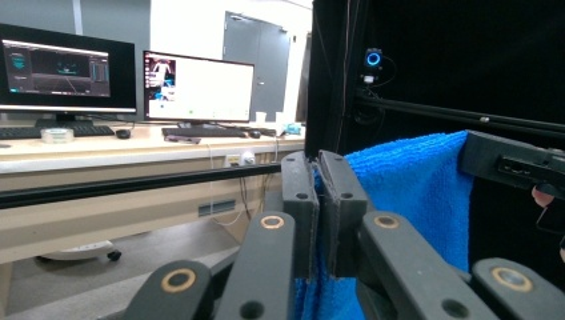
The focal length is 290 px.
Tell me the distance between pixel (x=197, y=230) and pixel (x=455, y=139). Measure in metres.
Approximately 2.057 metres.
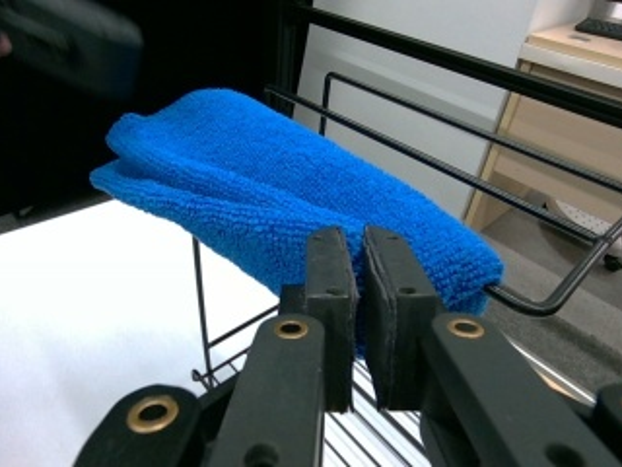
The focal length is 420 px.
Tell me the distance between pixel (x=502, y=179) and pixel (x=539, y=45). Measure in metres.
Approximately 0.527 metres.
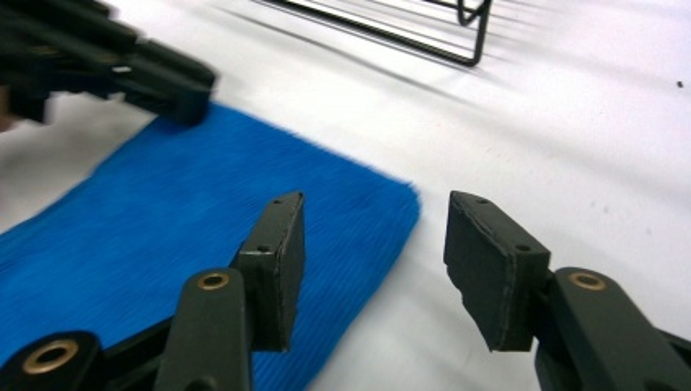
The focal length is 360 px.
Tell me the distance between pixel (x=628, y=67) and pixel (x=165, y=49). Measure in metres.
Approximately 0.239 metres.
